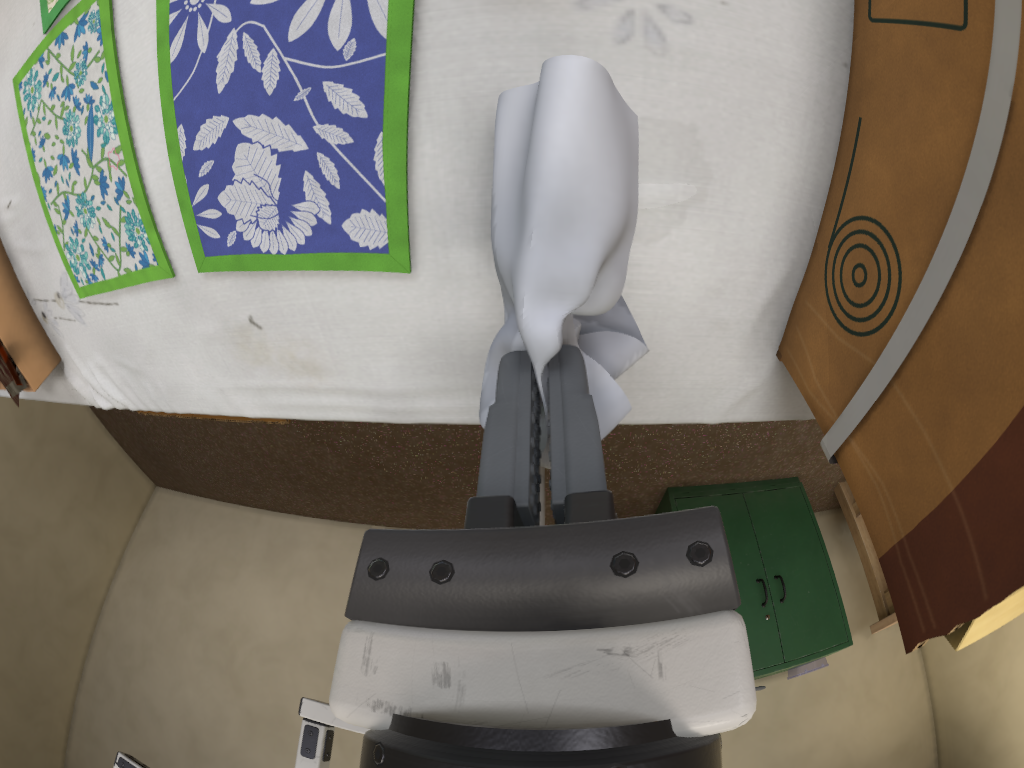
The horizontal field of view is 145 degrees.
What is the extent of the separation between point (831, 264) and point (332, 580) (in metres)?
2.29

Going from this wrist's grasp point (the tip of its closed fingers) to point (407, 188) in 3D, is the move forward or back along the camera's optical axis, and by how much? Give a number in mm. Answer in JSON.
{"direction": "forward", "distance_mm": 52}

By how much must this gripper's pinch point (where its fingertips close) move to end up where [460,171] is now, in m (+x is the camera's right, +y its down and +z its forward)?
(-0.035, -0.098, 0.047)

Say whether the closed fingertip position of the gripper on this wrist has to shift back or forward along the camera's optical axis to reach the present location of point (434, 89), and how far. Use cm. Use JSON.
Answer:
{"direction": "forward", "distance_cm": 1.9}

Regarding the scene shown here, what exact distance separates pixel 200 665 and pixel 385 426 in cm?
183.6

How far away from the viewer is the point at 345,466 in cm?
168.8

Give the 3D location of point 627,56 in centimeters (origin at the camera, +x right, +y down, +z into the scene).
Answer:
(5.2, -14.6, 13.3)

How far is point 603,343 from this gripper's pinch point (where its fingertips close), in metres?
0.04

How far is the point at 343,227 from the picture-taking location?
0.20m

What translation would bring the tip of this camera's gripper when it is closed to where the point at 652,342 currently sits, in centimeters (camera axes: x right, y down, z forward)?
(7.8, -2.1, 11.3)

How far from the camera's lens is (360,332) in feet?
0.81

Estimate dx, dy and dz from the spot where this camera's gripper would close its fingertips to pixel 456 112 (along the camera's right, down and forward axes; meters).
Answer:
(-0.036, -0.121, 0.027)

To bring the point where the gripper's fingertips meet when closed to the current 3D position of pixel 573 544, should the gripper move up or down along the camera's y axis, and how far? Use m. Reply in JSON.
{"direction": "down", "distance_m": 0.033}

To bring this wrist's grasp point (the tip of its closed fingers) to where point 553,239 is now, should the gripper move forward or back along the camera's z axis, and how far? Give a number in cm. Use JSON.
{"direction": "back", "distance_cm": 3.5}

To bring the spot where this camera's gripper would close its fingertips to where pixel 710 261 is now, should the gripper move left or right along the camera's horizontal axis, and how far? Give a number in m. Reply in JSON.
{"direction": "right", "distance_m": 0.102}

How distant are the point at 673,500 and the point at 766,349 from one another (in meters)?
1.58

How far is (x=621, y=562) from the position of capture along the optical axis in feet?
0.20

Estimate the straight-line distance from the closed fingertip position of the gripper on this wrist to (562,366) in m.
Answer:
0.02

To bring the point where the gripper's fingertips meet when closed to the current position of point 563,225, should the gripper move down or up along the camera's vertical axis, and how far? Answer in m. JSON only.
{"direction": "up", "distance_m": 0.034}

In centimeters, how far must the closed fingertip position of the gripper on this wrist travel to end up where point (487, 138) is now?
11.8
